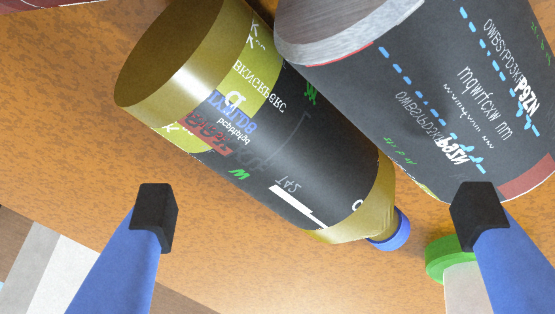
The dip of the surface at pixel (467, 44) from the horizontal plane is 35 deg.
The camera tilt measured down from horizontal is 34 deg.
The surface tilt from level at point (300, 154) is 42 deg.
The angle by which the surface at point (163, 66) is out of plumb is 0 deg.
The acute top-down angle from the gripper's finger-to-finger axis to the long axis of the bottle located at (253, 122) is 52 deg.
